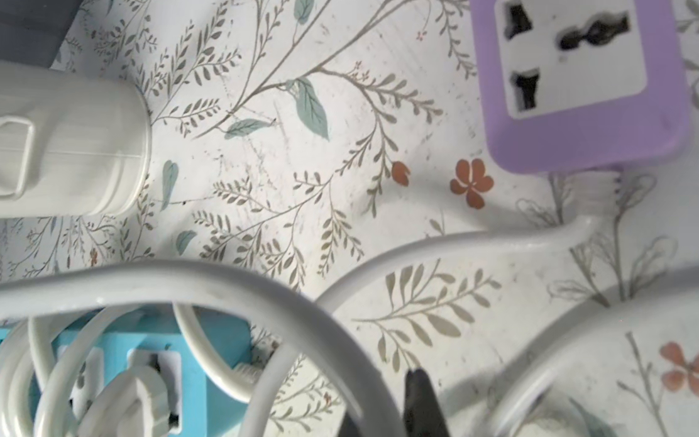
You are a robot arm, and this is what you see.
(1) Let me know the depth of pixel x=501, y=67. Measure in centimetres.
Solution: 11.1 centimetres
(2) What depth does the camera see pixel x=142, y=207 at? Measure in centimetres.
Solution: 30.5 centimetres
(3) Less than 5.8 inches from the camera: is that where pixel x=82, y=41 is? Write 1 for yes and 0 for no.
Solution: 0
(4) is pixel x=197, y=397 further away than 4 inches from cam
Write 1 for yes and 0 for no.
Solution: 1
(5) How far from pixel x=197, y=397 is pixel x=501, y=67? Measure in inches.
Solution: 7.3 inches
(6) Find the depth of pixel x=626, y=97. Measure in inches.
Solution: 3.6 inches
